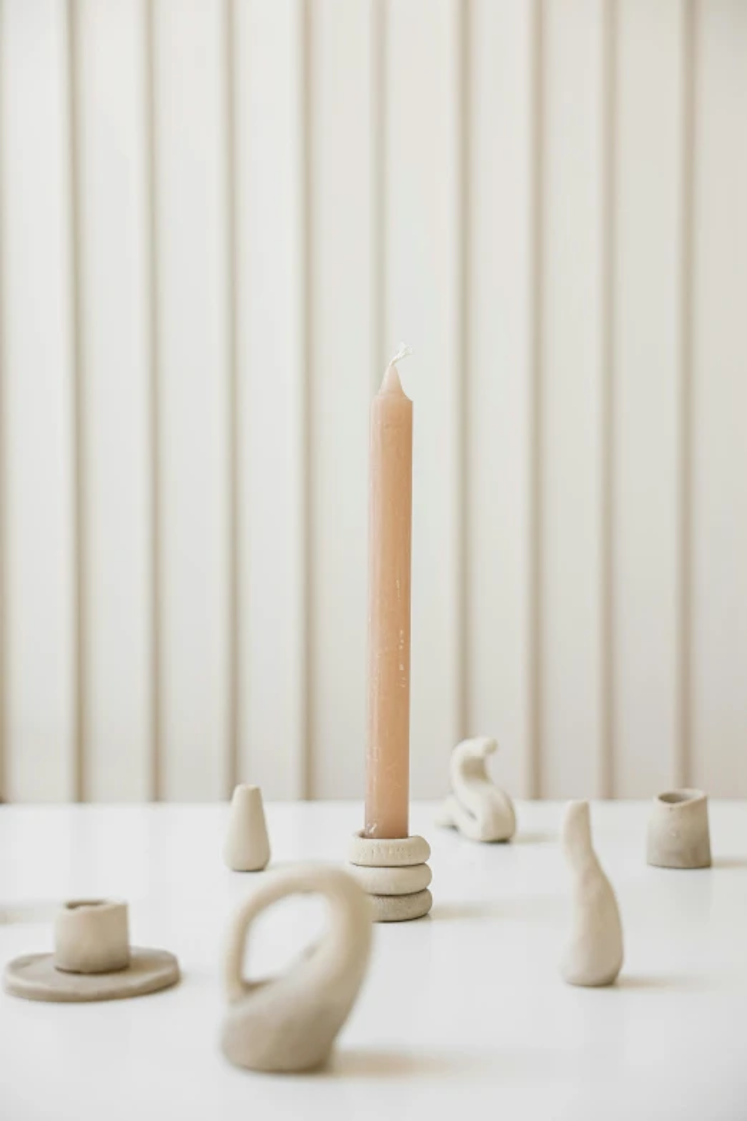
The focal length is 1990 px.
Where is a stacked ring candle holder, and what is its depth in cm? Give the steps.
Position in the image: (392, 875)
Endpoints: (362, 832), (421, 916)
Size in the image = sqrt((421 - 362)**2 + (916 - 832)**2) = 103 px
Real size ~ 5.3 cm
Distance = focal length * real size / size in the image = 1990 * 5.3 / 103 = 102.4 cm
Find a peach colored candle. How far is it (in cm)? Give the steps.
Position in the image: (389, 610)
Endpoints: (385, 833), (402, 348)
Size in the image = sqrt((402 - 385)**2 + (833 - 348)**2) = 485 px
Real size ~ 24.8 cm
Distance = focal length * real size / size in the image = 1990 * 24.8 / 485 = 101.8 cm
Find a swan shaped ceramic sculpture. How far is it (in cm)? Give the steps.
Position in the image: (308, 982)
Endpoints: (261, 1070), (338, 869)
Size in the image = sqrt((338 - 261)**2 + (1070 - 869)**2) = 215 px
Real size ~ 8.6 cm
Distance = focal length * real size / size in the image = 1990 * 8.6 / 215 = 79.6 cm
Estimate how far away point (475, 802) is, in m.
1.284
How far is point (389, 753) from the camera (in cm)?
101.6
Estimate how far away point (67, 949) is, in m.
0.915
